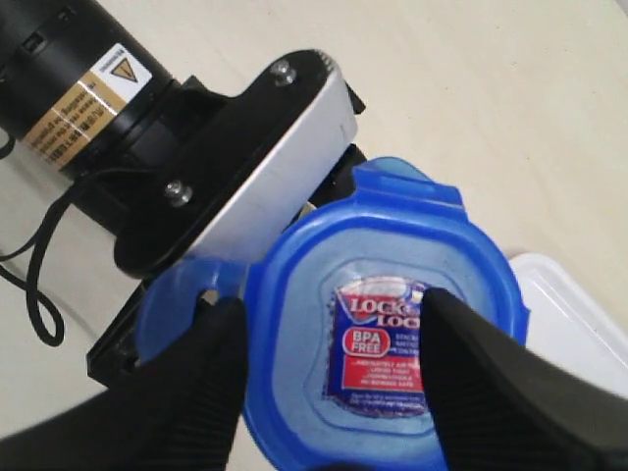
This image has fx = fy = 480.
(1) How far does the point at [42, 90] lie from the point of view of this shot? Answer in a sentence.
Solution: The z-distance from the camera to the point at [42, 90] is 15.6 cm.
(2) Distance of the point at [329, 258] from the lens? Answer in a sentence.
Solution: The point at [329, 258] sits 13.3 cm from the camera.
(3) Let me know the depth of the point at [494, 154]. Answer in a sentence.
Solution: The distance from the camera to the point at [494, 154] is 34.4 cm.
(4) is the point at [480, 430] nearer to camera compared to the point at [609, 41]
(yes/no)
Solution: Yes.
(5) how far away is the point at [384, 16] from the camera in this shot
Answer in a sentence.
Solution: The range from the camera to the point at [384, 16] is 33.6 cm.
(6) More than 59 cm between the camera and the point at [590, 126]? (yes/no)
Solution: No.
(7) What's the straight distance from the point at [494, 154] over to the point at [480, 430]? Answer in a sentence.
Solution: Going straight from the point at [494, 154] to the point at [480, 430] covers 29.2 cm.
